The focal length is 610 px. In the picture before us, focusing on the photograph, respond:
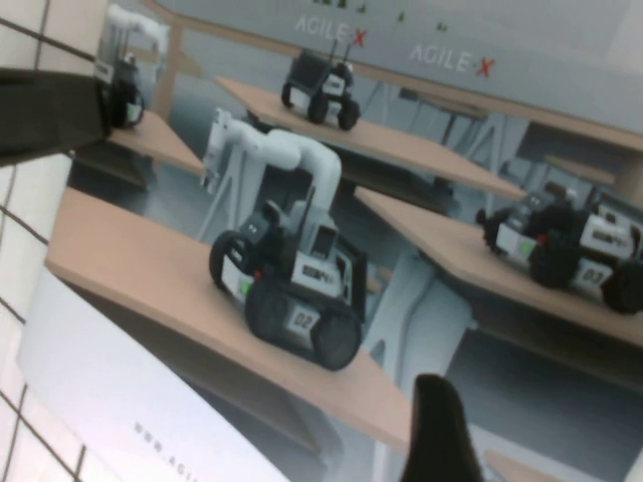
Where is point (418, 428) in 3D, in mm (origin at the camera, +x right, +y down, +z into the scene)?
(15, 27, 94)

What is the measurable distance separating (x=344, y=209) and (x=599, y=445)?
0.083m

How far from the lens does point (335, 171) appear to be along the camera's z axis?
0.168m

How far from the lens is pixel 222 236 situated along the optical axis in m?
0.194

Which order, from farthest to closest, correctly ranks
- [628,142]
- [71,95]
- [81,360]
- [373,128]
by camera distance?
[81,360], [71,95], [373,128], [628,142]

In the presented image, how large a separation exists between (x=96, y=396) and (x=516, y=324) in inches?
6.58

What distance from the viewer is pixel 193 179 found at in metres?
0.201

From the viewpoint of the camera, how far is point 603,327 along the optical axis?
131 mm

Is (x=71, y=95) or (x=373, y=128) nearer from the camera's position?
(x=373, y=128)

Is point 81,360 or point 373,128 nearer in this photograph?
point 373,128

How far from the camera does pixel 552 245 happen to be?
136 mm

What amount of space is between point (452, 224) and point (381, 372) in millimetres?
43

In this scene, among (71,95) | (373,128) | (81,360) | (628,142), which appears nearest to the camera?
(628,142)

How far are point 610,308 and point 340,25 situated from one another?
0.326ft

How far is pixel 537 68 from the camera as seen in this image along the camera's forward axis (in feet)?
0.449

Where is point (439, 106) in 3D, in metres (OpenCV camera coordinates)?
(0.029, -0.036, 0.150)

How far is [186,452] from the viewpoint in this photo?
205mm

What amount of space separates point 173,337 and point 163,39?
101 mm

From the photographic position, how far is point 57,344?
0.254m

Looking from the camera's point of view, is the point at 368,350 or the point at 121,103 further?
the point at 121,103

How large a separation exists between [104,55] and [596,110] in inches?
6.86

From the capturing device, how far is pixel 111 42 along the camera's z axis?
22.5 centimetres

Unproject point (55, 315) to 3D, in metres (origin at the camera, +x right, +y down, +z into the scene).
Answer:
(-0.110, 0.026, 0.255)
